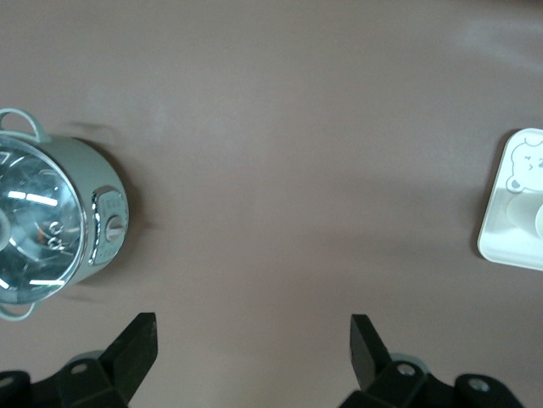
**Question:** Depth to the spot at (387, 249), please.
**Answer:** 57 cm

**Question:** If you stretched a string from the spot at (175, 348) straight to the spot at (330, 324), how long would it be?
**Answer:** 30 cm

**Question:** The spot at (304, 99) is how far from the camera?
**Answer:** 53 cm

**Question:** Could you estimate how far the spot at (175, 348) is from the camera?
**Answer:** 62 cm

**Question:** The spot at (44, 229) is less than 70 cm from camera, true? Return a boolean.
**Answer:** true

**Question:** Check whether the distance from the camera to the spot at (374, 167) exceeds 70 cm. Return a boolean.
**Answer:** false

